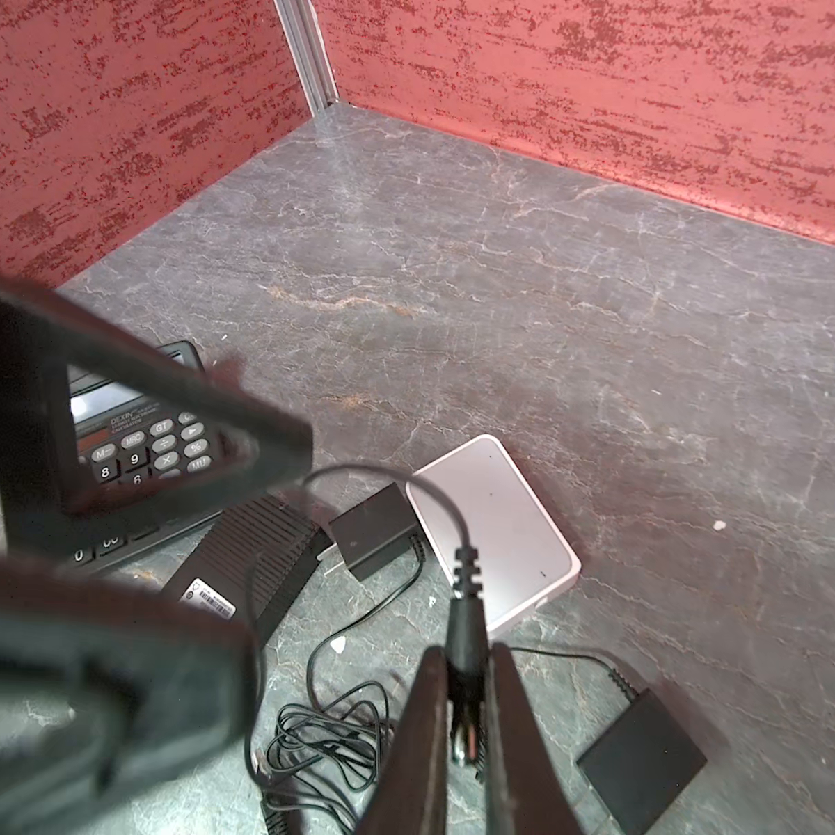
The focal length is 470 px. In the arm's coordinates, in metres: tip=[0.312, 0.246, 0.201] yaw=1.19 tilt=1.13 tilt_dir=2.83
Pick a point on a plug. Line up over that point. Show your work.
Plug: pixel (465, 578)
Where the gripper would land: (453, 673)
Offset right in the picture ≈ 0.003 m
Offset up in the picture ≈ 0.017 m
Picture right, in the arm's axes = (cos(yaw), sin(yaw)) = (cos(1.19), sin(1.19)) = (0.372, 0.928)
Picture up, in the arm's axes = (-sin(yaw), cos(yaw)) = (-0.928, 0.372)
Move = offset right · picture right + offset up · picture up = 0.003 · (0.372, 0.928) + 0.017 · (-0.928, 0.372) = (-0.015, 0.009) m
Target = tip + move = (0.312, 0.246) + (-0.015, 0.009) = (0.297, 0.255) m
Length of the move = √((-0.015)² + 0.009²) = 0.017 m
Lined up to begin with (within 0.02 m)? 0.017 < 0.02, so yes
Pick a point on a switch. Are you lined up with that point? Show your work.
Switch: pixel (495, 531)
Where the gripper would land: (453, 673)
Offset right in the picture ≈ 0.001 m
Offset up in the picture ≈ 0.099 m
Picture right, in the arm's axes = (cos(yaw), sin(yaw)) = (cos(1.19), sin(1.19)) = (0.372, 0.928)
Picture up, in the arm's axes = (-sin(yaw), cos(yaw)) = (-0.928, 0.372)
Move = offset right · picture right + offset up · picture up = 0.001 · (0.372, 0.928) + 0.099 · (-0.928, 0.372) = (-0.092, 0.038) m
Target = tip + move = (0.312, 0.246) + (-0.092, 0.038) = (0.220, 0.284) m
Length of the move = √((-0.092)² + 0.038²) = 0.100 m
Lined up (within 0.02 m)? 0.100 ≥ 0.02, so no
